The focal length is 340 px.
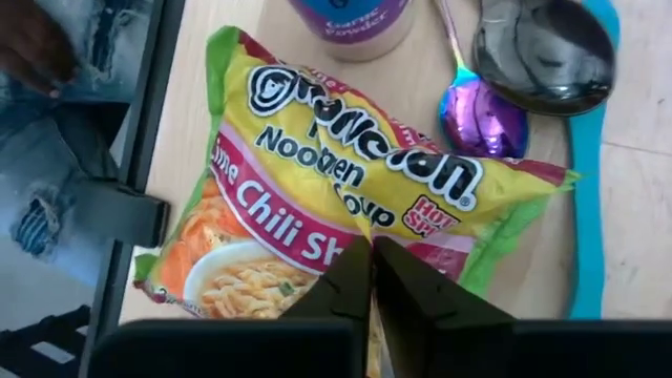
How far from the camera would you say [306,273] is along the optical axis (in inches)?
4.05

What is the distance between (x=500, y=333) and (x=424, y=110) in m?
0.113

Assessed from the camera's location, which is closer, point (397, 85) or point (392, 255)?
point (392, 255)

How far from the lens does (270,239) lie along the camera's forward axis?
0.345 feet

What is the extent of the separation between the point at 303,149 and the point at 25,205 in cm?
59.9

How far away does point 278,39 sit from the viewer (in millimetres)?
154

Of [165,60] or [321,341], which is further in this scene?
[165,60]

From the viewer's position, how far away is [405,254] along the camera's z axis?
0.089 metres

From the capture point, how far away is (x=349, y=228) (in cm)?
10.1

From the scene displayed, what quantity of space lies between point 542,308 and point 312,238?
0.304 ft

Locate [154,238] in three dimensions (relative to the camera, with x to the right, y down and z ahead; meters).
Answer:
(-0.091, 0.024, 0.167)

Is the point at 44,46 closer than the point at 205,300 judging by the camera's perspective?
No

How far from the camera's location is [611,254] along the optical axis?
0.120 m

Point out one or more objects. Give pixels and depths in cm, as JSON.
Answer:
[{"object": "purple-labelled jar", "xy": [352, 21], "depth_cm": 10.9}, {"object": "teal strip", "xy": [590, 210], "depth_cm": 12.1}]

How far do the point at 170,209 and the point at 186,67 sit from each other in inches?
2.79

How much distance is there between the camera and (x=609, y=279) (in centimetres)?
12.1

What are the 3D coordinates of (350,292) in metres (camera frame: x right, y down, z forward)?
(0.002, 0.020, 0.068)

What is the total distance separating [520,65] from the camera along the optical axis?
0.115m
